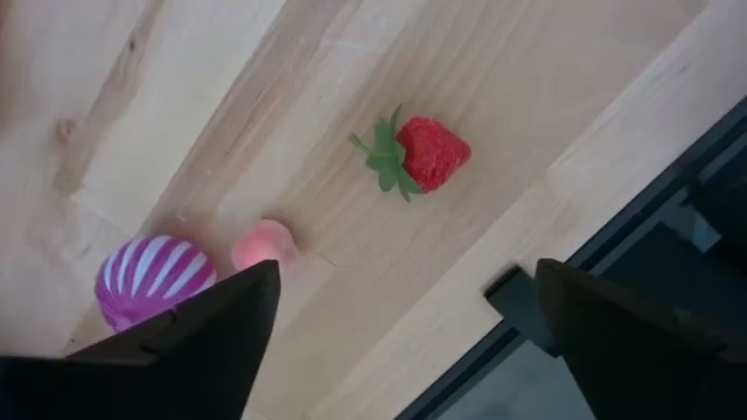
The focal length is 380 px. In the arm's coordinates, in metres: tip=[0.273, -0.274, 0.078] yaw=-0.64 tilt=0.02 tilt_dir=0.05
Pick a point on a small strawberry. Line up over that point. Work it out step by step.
Small strawberry: at (418, 156)
Spot straight below the gripper: (395, 197)
Offset right in the image: about 0.008 m
Offset up in the image: about 0.025 m
Image right, in the arm's axes = (cos(yaw), sin(yaw)) = (cos(-0.64), sin(-0.64)) = (0.802, -0.597)
Image up, in the arm's axes = (-sin(yaw), cos(yaw)) = (0.597, 0.802)
Move = offset right * image right + offset up * image up = 0.008 * (0.802, -0.597) + 0.025 * (0.597, 0.802) = (0.021, 0.015) m
Target = tip + move = (0.273, -0.274) + (0.021, 0.015) = (0.294, -0.259) m
Distance to move = sqrt(0.021^2 + 0.015^2) = 0.026 m
Lined up before the move (within 0.02 m)? 0.026 >= 0.02, so no
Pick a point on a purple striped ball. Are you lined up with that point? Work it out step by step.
Purple striped ball: at (159, 270)
Spot straight below the gripper: (395, 197)
Offset right in the image: about -0.106 m
Offset up in the image: about -0.024 m
Image right, in the arm's axes = (cos(yaw), sin(yaw)) = (cos(-0.64), sin(-0.64)) = (0.802, -0.597)
Image up, in the arm's axes = (-sin(yaw), cos(yaw)) = (0.597, 0.802)
Move = offset right * image right + offset up * image up = -0.106 * (0.802, -0.597) + (-0.024) * (0.597, 0.802) = (-0.099, 0.044) m
Target = tip + move = (0.273, -0.274) + (-0.099, 0.044) = (0.174, -0.230) m
Distance to move = sqrt((-0.099)^2 + 0.044^2) = 0.108 m
Lined up (within 0.02 m)? 0.108 >= 0.02, so no
